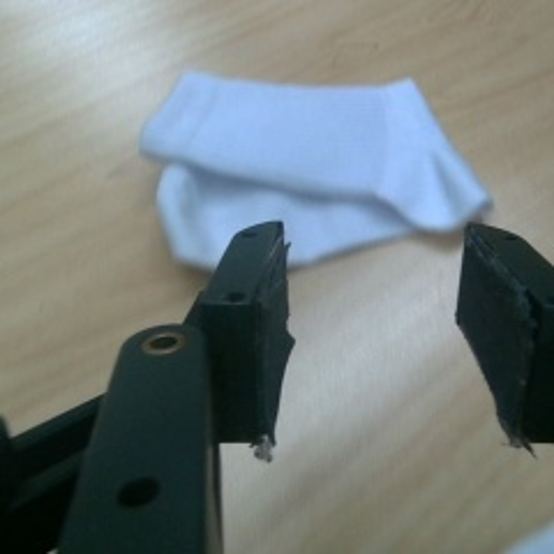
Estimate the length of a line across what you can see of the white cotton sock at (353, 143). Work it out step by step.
Actual size ≈ 13.5 cm
Endpoints: (160, 109), (465, 164)
Size in pixels = sqrt((465 - 160)^2 + (164 - 109)^2) = 310 px
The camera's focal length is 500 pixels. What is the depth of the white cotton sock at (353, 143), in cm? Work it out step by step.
Depth = focal length * actual size / size in pixels = 500 * 13.5 / 310 = 21.8 cm
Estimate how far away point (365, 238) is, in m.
0.211
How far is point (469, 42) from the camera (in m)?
0.283
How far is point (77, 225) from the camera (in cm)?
21.1
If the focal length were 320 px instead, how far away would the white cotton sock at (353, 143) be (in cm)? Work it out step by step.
Depth = focal length * actual size / size in pixels = 320 * 13.5 / 310 = 13.9 cm
